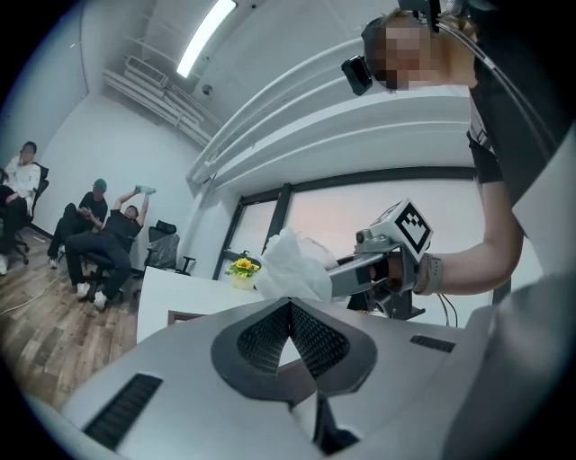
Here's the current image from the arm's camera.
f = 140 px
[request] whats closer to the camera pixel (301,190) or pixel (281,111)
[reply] Pixel (281,111) is nearer the lens.
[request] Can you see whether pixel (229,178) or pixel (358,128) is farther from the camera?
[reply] Pixel (229,178) is the farther one.
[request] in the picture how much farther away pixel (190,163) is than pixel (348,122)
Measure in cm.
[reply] Pixel (190,163) is farther by 145.5 centimetres.
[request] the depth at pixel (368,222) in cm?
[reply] The camera is 89.4 centimetres from pixel (368,222).
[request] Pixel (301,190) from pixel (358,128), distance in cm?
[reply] Best guess: 77.7 centimetres.
